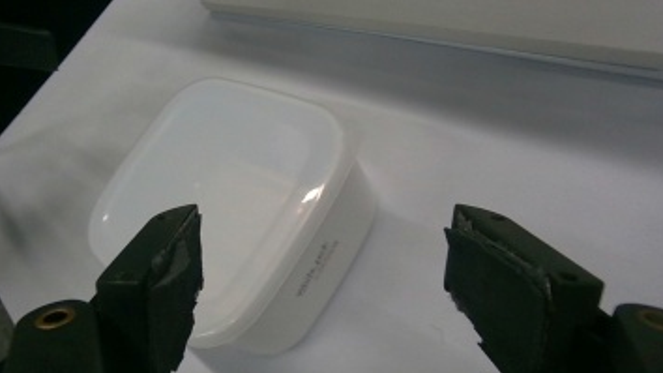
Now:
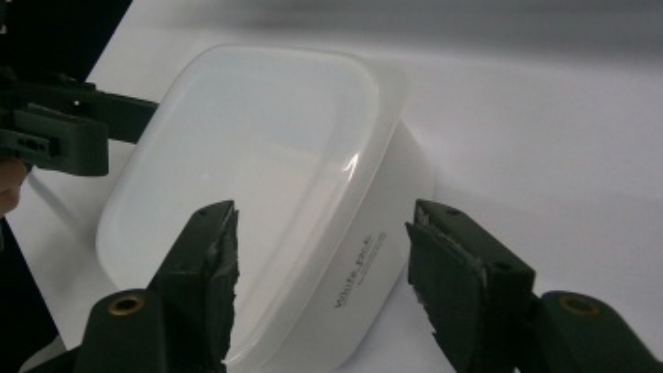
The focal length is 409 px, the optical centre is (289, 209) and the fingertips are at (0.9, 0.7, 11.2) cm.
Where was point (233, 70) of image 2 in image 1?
[223, 100]
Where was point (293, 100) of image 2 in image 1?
[274, 133]
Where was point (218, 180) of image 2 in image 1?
[205, 190]
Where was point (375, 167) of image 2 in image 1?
[336, 191]
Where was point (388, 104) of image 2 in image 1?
[349, 146]
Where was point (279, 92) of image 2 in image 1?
[263, 125]
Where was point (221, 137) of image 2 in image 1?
[210, 155]
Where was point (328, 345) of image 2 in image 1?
[291, 325]
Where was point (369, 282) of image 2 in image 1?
[324, 276]
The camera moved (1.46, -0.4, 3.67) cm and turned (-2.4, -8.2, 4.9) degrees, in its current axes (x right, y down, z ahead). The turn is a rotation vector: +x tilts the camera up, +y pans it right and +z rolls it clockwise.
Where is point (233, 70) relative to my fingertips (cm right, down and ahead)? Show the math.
Same point in image 1: (223, 100)
Lens distortion: small
With the camera's turn undone = (223, 100) rotated by (2.4, 8.2, -4.9) degrees = (272, 87)
Parallax in x = 272 - 233 = 39 px
Pixels from centre = 272 - 289 = -17 px
Depth = (focal length × move right - pixels from centre × move ahead) / parallax = (409 × 1.46 - (-17) × 3.67) / 39 = (597.14 - (-62.39)) / 39 = 659.53 / 39 = 16.9 cm
Right of the camera = (x - centre x) × depth / focal length = (233 - 289) × 16.9 / 409 = -2.3 cm
Down from the camera = (y - centre y) × depth / focal length = (70 - 209) × 16.9 / 409 = -5.7 cm
Offset = (right, down, depth) - fingertips = (-2.3, -5.7, 16.9) - (0.9, 0.7, 11.2) = (-3.2, -6.4, 5.7) cm
Is that point where the fingertips would close? no
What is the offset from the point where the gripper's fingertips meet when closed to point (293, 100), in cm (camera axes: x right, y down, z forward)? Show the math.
Same point in image 1: (274, 133)
Lens distortion: small
With the camera's turn undone = (274, 133) rotated by (2.4, 8.2, -4.9) degrees = (325, 114)
Parallax in x = 325 - 293 = 32 px
Pixels from centre = 325 - 289 = 36 px
Depth = (focal length × move right - pixels from centre × move ahead) / parallax = (409 × 1.46 - 36 × 3.67) / 32 = (597.14 - 132.12) / 32 = 465.02 / 32 = 14.5 cm
Right of the camera = (x - centre x) × depth / focal length = (293 - 289) × 14.5 / 409 = 0.1 cm
Down from the camera = (y - centre y) × depth / focal length = (100 - 209) × 14.5 / 409 = -3.9 cm
Offset = (right, down, depth) - fingertips = (0.1, -3.9, 14.5) - (0.9, 0.7, 11.2) = (-0.8, -4.6, 3.3) cm
Is that point where the fingertips would close? no
